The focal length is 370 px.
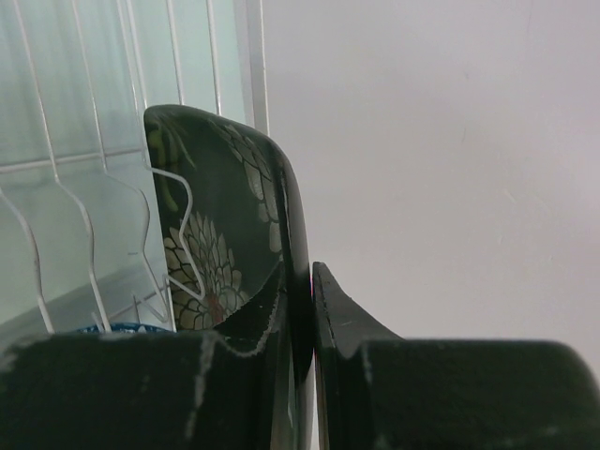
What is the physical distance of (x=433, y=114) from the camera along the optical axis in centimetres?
30.5

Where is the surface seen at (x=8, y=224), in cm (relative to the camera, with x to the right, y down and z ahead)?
(-17.5, 0.1, 21.0)

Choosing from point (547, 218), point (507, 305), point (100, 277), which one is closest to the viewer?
point (100, 277)

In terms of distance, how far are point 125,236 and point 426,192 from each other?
256 millimetres

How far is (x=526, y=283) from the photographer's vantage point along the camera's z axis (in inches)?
12.57

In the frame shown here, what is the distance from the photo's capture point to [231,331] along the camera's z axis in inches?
3.15

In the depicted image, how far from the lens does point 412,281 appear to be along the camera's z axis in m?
0.365

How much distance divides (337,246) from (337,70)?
172 mm

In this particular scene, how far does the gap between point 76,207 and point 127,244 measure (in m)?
0.049

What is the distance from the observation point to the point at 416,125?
1.027 ft

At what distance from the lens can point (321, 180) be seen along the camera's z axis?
1.212ft

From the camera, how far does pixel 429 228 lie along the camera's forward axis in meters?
0.339

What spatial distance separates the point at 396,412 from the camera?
1.19 inches

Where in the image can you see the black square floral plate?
[220,188]

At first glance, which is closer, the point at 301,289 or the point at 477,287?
the point at 301,289

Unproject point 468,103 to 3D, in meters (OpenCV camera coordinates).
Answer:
(0.128, -0.096, 0.291)

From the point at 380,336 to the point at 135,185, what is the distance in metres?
0.260

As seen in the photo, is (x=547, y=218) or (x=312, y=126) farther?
(x=312, y=126)
